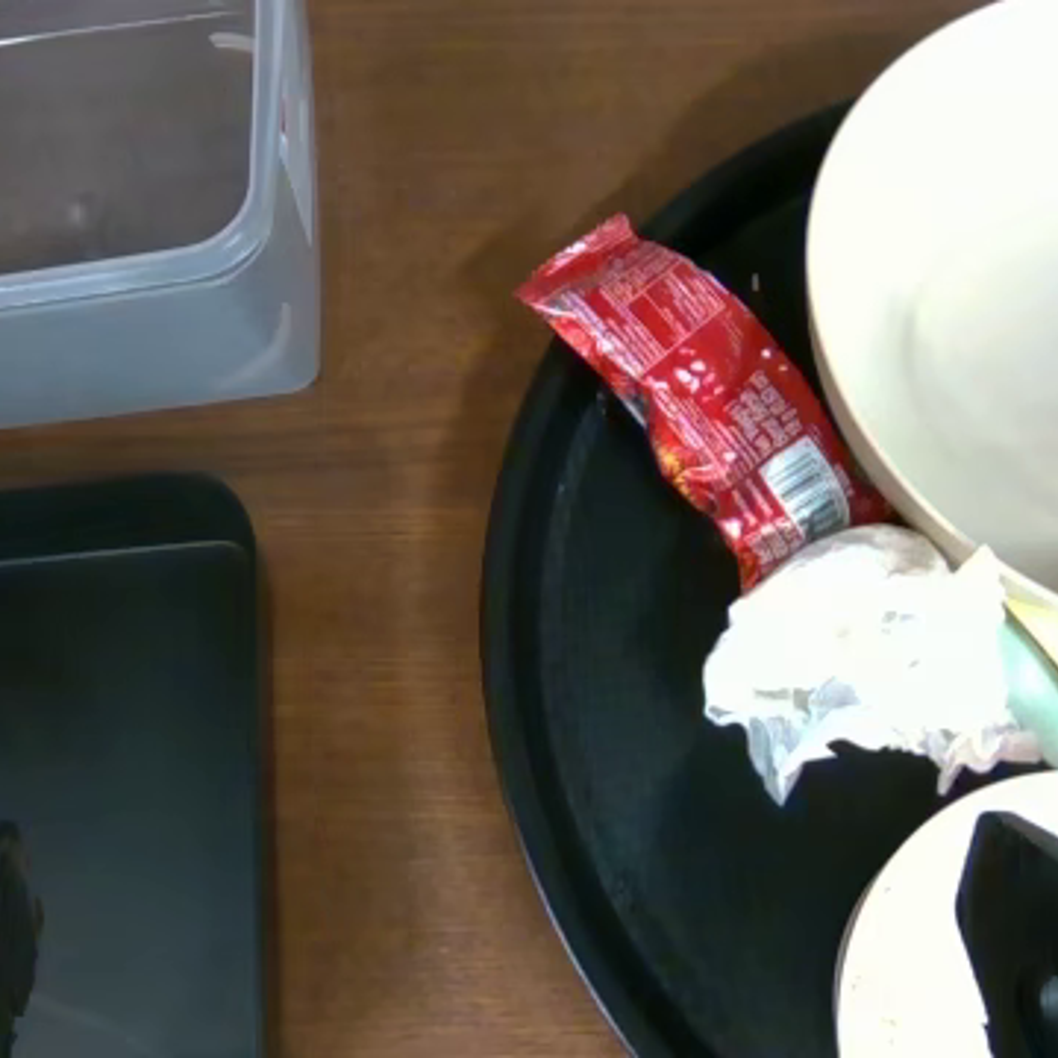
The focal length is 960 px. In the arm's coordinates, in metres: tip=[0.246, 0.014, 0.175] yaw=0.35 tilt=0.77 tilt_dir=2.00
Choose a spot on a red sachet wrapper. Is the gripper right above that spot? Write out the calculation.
Red sachet wrapper: at (636, 307)
Where the gripper would land: (546, 848)
Error right in the picture ~ 0.027 m
Error up in the picture ~ 0.150 m
Picture right, in the arm's axes = (cos(yaw), sin(yaw)) = (cos(0.35), sin(0.35)) = (0.939, 0.343)
Picture up, in the arm's axes = (-sin(yaw), cos(yaw)) = (-0.343, 0.939)
Move = error right * picture right + error up * picture up = 0.027 * (0.939, 0.343) + 0.150 * (-0.343, 0.939) = (-0.026, 0.150) m
Target = tip + move = (0.246, 0.014) + (-0.026, 0.150) = (0.220, 0.164) m
Length of the move = sqrt((-0.026)**2 + 0.150**2) = 0.152 m
Lined up (within 0.02 m)? 0.152 >= 0.02, so no
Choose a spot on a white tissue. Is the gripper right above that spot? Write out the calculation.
White tissue: at (850, 659)
Where the gripper would land: (546, 848)
Error right in the picture ~ 0.079 m
Error up in the picture ~ 0.047 m
Picture right, in the arm's axes = (cos(yaw), sin(yaw)) = (cos(0.35), sin(0.35)) = (0.939, 0.343)
Picture up, in the arm's axes = (-sin(yaw), cos(yaw)) = (-0.343, 0.939)
Move = error right * picture right + error up * picture up = 0.079 * (0.939, 0.343) + 0.047 * (-0.343, 0.939) = (0.058, 0.071) m
Target = tip + move = (0.246, 0.014) + (0.058, 0.071) = (0.304, 0.085) m
Length of the move = sqrt(0.058**2 + 0.071**2) = 0.092 m
Lined up (within 0.02 m)? 0.092 >= 0.02, so no
